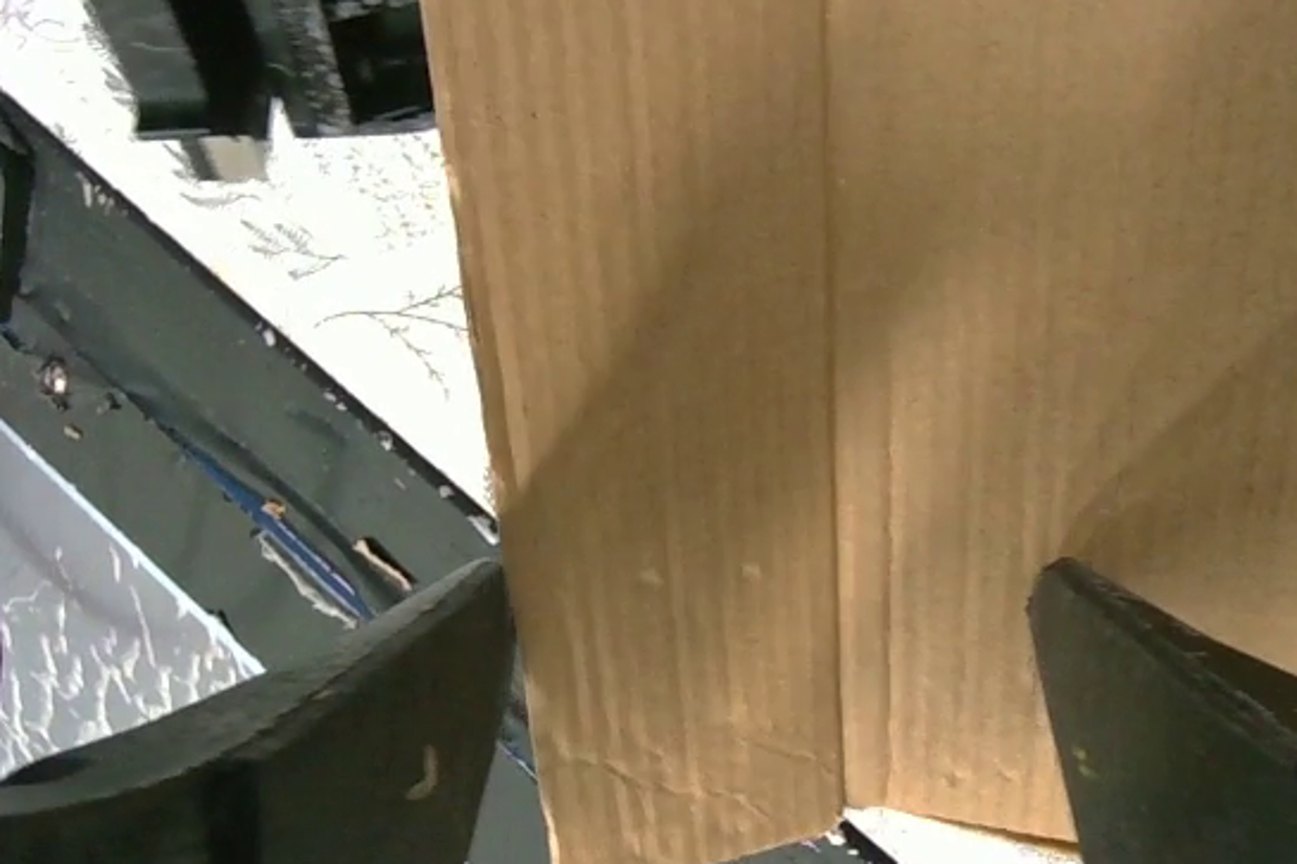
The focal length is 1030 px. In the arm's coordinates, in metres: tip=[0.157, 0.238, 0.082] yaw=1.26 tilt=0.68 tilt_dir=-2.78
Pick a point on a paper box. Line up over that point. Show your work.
Paper box: at (1024, 191)
Where the gripper would land: (783, 571)
Offset right in the image ≈ 0.027 m
Offset up in the image ≈ 0.054 m
Image right, in the arm's axes = (cos(yaw), sin(yaw)) = (cos(1.26), sin(1.26)) = (0.306, 0.952)
Image up, in the arm's axes = (-sin(yaw), cos(yaw)) = (-0.952, 0.306)
Move = offset right · image right + offset up · image up = 0.027 · (0.306, 0.952) + 0.054 · (-0.952, 0.306) = (-0.043, 0.042) m
New position = tip + move = (0.157, 0.238) + (-0.043, 0.042) = (0.114, 0.280) m
Distance to move = √((-0.043)² + 0.042²) = 0.060 m
Lined up to begin with (within 0.02 m)? 0.060 ≥ 0.02, so no
